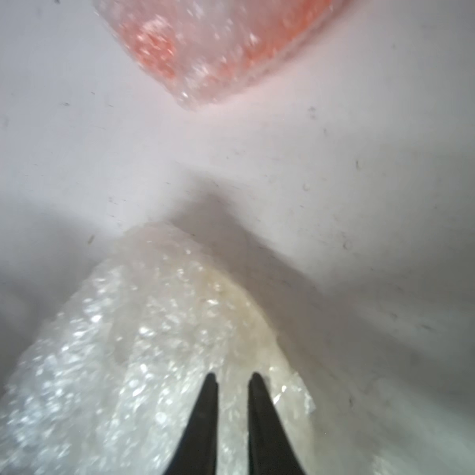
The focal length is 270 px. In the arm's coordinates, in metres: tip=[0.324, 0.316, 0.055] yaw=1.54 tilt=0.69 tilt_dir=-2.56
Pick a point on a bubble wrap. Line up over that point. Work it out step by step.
Bubble wrap: at (206, 45)
Spot straight below the gripper: (267, 352)
Error right in the image ≈ -0.014 m
Error up in the image ≈ 0.127 m
Image right, in the arm's axes = (cos(yaw), sin(yaw)) = (cos(1.54), sin(1.54)) = (0.031, 1.000)
Image up, in the arm's axes = (-sin(yaw), cos(yaw)) = (-1.000, 0.031)
Move = error right · image right + error up · image up = -0.014 · (0.031, 1.000) + 0.127 · (-1.000, 0.031) = (-0.127, -0.010) m
New position = tip + move = (0.324, 0.316) + (-0.127, -0.010) = (0.197, 0.306) m
Distance to move = √((-0.127)² + (-0.010)²) = 0.127 m
Lined up before the move (within 0.02 m)? 0.127 ≥ 0.02, so no
